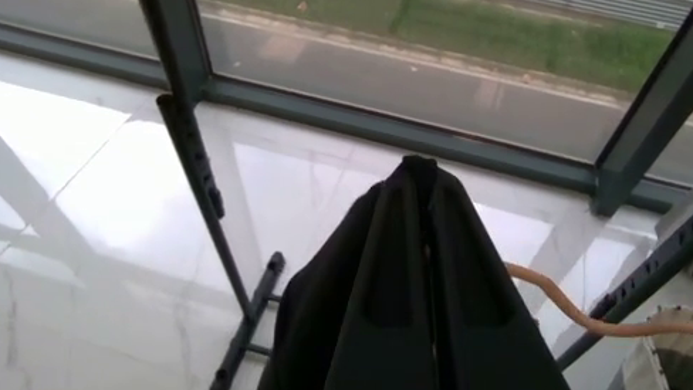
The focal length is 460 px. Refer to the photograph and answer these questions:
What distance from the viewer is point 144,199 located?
1.490 meters

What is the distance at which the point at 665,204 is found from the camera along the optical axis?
1.453m

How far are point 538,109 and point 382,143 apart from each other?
534 mm

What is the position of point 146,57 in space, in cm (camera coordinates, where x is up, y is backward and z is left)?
(51.9, -180.3, 75.0)

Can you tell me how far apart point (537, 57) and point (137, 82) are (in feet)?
4.661

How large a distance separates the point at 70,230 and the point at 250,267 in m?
0.550

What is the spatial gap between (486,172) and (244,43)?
0.942 meters

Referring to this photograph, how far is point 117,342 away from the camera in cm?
122.5

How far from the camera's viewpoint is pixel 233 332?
124.6 centimetres

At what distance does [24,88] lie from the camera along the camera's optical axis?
1.769m

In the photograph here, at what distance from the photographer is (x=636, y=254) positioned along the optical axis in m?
1.409

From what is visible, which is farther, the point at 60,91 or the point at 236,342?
the point at 60,91

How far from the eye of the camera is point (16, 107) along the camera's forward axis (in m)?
1.714

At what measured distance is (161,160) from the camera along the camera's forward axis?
1586 millimetres

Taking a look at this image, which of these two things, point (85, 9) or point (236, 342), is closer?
point (236, 342)

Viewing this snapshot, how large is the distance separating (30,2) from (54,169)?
0.695 meters

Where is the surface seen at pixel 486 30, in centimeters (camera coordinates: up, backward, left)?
(47.1, -130.8, -39.9)

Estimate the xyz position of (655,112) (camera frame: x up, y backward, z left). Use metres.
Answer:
(0.228, -1.233, -0.853)

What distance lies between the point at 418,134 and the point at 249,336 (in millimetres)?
862

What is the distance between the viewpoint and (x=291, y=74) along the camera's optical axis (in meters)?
1.667
